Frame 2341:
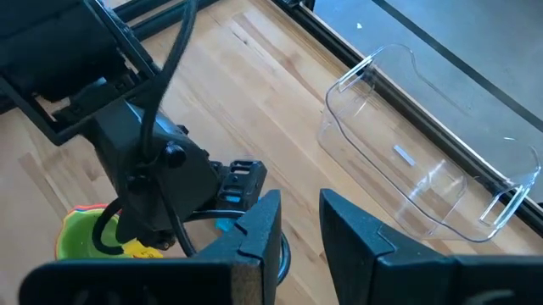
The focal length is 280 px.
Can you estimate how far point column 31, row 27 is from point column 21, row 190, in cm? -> 33.6 cm
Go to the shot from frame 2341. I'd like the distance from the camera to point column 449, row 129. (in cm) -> 46.2 cm
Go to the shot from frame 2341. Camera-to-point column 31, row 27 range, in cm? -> 15.3 cm
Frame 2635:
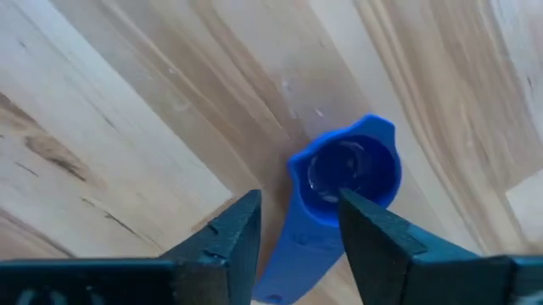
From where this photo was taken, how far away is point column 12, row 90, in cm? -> 12.1 cm
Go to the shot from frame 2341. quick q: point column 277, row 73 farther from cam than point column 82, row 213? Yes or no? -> yes
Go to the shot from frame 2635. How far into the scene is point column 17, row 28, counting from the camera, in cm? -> 11.4 cm
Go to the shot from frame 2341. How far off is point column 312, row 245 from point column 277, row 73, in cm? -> 29.5 cm
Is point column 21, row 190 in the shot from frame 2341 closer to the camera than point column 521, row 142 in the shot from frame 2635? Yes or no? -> no
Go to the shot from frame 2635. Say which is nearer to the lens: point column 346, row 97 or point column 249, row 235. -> point column 249, row 235
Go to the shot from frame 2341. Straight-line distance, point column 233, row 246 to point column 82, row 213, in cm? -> 33.0 cm
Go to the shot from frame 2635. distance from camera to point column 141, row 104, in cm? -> 13.1 cm
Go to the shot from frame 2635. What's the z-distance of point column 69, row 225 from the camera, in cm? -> 14.6 cm
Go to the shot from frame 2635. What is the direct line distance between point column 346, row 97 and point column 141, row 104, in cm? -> 10.2 cm
